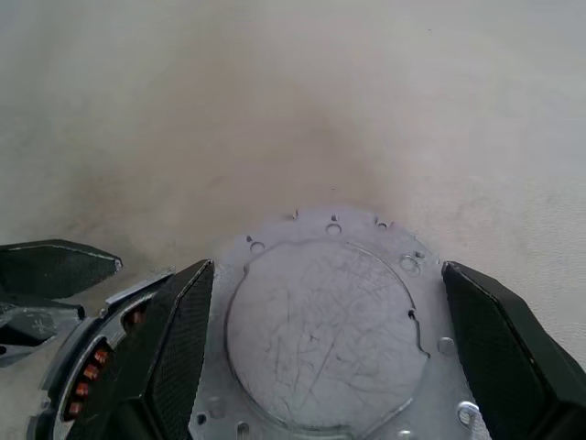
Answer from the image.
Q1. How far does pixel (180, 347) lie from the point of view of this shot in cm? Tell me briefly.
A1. Maybe 7.4 cm.

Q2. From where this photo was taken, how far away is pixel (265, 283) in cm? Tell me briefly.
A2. Its depth is about 10.0 cm.

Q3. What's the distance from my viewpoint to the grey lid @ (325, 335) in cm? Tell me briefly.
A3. The grey lid @ (325, 335) sits about 9.0 cm away.

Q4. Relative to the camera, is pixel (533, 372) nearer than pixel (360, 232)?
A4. yes

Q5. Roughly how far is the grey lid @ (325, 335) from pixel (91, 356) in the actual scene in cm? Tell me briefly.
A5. They're about 8.1 cm apart.

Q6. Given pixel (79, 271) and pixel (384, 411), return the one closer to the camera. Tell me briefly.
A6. Pixel (384, 411) is in front.

